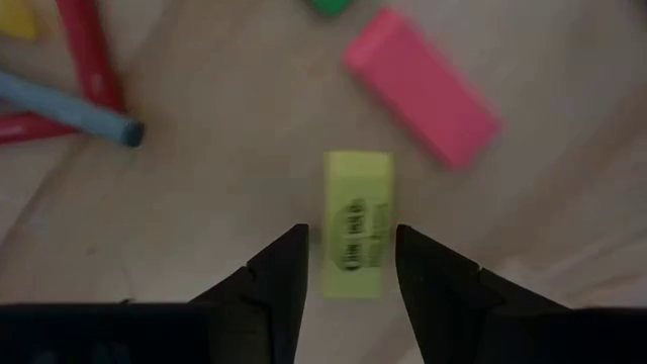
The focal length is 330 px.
The true width of the pink eraser at <423, 88> is 2 cm.
Measured along its longest side, the pink eraser at <423, 88> is about 5 cm.
The yellow-green eraser at <356, 222> lies at a distance from the pink eraser at <423, 88> of about 5 cm.
The range from the camera to the yellow-green eraser at <356, 222> is 11 cm.
